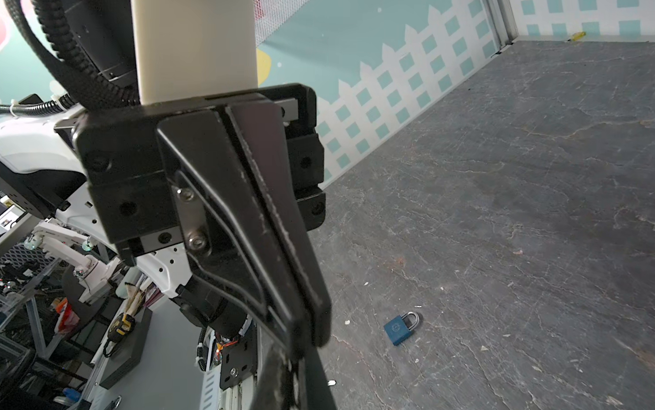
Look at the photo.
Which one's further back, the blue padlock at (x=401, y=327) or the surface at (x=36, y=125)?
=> The blue padlock at (x=401, y=327).
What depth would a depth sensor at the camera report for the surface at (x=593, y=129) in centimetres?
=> 42.2 centimeters.
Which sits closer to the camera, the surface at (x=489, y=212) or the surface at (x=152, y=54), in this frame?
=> The surface at (x=152, y=54).
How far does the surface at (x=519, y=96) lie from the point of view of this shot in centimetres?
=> 54.5 centimeters.
